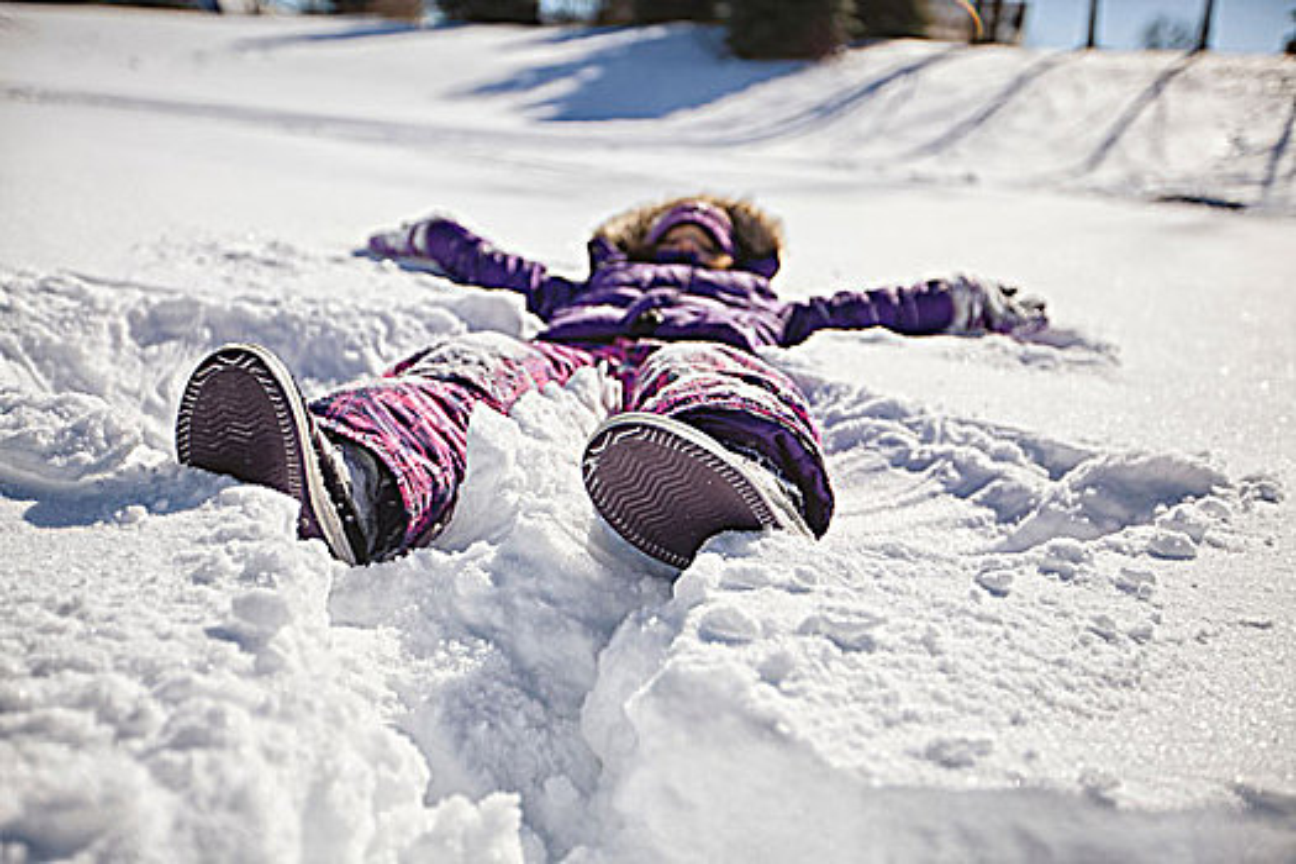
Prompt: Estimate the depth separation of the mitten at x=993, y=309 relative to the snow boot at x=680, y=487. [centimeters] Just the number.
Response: 69.5

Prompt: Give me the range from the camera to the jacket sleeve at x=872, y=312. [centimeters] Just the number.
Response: 162.6

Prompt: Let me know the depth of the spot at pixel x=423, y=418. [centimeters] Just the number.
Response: 109.8

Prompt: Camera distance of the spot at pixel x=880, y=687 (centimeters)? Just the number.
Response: 83.2

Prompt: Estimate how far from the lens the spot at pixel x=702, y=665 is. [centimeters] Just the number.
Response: 82.4

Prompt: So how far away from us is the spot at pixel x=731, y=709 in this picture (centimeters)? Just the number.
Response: 80.2

